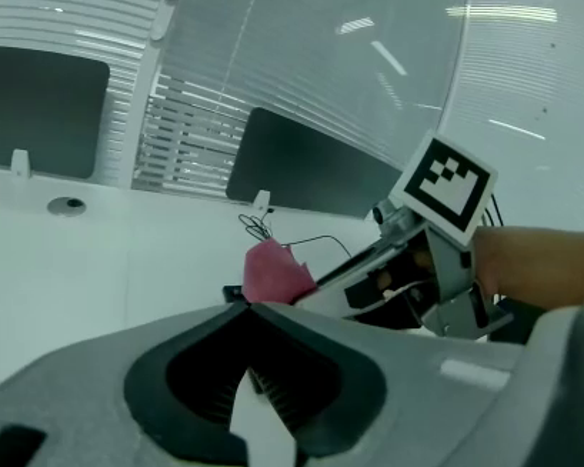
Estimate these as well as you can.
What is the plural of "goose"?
The plural of "goose" is "geese".

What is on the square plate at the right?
A black-and-white square marker

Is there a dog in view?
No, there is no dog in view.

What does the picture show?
A gripper's view of a white table with a pink object, a hand-held device with a square marker, and window blinds behind.

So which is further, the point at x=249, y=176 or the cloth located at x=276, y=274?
The point at x=249, y=176.

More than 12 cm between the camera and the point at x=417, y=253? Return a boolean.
True

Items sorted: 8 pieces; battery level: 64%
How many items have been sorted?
8 pieces

